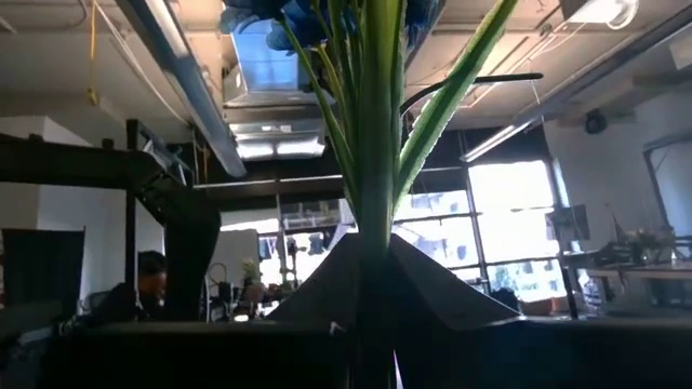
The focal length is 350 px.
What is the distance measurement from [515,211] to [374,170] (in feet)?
15.995

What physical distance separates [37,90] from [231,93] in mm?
1964

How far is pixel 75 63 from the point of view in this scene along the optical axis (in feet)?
10.234

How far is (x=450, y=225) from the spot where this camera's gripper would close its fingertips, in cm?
468.6

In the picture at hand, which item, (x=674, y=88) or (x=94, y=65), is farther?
(x=674, y=88)

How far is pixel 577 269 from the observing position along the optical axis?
131.10 inches

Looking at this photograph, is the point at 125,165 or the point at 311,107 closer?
the point at 125,165

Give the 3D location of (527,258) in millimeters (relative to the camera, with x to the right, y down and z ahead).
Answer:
(2254, 843, 4275)

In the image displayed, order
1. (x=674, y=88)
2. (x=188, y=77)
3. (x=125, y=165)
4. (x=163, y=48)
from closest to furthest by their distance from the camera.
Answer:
(x=125, y=165) < (x=163, y=48) < (x=188, y=77) < (x=674, y=88)

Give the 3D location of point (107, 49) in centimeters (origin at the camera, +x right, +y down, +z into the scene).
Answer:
(-205.8, -122.9, 300.9)

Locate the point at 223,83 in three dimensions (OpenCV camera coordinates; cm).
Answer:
(-118.5, -104.7, 342.0)

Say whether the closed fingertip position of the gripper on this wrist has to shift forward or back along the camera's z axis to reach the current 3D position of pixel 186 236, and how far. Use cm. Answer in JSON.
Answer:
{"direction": "forward", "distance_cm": 26.0}

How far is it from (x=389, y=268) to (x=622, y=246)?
3.935 meters

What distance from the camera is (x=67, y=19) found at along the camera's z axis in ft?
8.854

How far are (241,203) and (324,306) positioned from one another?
4.609 meters

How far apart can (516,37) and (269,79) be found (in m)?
2.321

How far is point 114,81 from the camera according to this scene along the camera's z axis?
11.151 ft

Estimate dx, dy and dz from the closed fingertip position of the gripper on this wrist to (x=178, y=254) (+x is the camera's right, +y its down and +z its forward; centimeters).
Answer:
(-18.5, 4.9, 25.9)

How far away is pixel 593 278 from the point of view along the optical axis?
3.158m

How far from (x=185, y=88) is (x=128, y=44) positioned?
1335 mm

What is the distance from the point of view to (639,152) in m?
3.573

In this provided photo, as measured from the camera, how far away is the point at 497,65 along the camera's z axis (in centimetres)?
363.0

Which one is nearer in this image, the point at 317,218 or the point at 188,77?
the point at 188,77

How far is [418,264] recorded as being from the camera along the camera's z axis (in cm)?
8.0

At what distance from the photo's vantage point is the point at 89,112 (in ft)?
12.559

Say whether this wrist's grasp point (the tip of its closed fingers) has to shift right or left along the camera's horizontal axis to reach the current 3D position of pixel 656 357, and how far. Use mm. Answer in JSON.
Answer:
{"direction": "right", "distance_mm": 21}

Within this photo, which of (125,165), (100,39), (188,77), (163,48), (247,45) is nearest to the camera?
(125,165)
